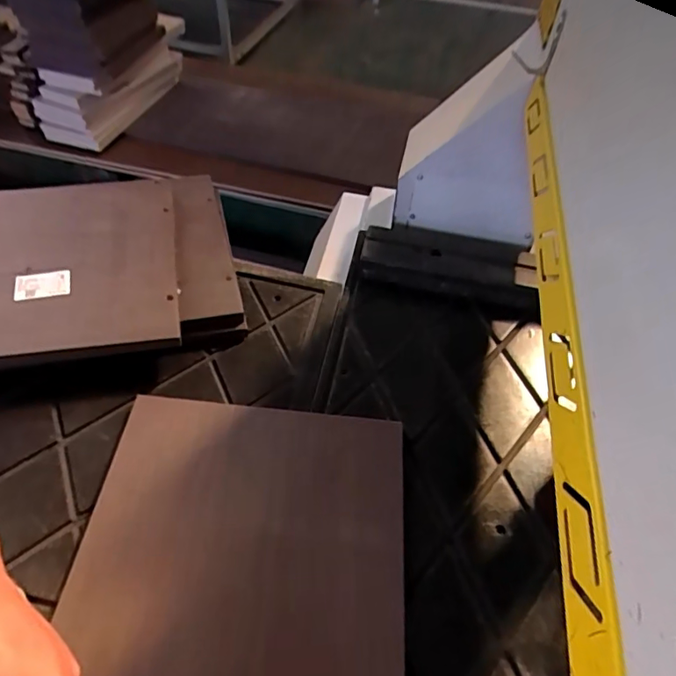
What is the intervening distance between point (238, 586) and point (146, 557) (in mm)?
89

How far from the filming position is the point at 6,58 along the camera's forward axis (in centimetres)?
169.9

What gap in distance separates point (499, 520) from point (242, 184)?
4.720 ft

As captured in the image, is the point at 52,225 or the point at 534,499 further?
the point at 52,225

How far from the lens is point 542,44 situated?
616mm

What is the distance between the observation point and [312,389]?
62.1 cm

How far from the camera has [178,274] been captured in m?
0.70

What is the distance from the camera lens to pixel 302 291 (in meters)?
0.74

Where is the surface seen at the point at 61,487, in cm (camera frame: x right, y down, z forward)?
(-28.4, 15.4, 53.6)

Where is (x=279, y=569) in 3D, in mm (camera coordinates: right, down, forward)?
(-54, 212, 478)

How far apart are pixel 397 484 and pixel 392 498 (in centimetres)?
1.6

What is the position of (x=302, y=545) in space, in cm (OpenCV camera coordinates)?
(-3.4, 19.6, 49.1)

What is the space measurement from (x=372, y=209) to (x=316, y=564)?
1.986ft

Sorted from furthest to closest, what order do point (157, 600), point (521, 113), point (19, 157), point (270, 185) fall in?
point (19, 157)
point (270, 185)
point (521, 113)
point (157, 600)

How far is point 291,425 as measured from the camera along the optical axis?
56.9 cm

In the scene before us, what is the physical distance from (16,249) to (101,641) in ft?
1.58

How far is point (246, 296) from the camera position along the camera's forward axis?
726 millimetres

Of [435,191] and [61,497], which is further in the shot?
[435,191]

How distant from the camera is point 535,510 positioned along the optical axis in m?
0.55

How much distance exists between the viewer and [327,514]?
50.9 centimetres

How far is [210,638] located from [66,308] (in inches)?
15.39

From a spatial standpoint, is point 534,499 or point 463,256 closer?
point 534,499

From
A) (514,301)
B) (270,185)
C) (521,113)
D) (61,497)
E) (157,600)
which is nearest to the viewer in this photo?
(157,600)
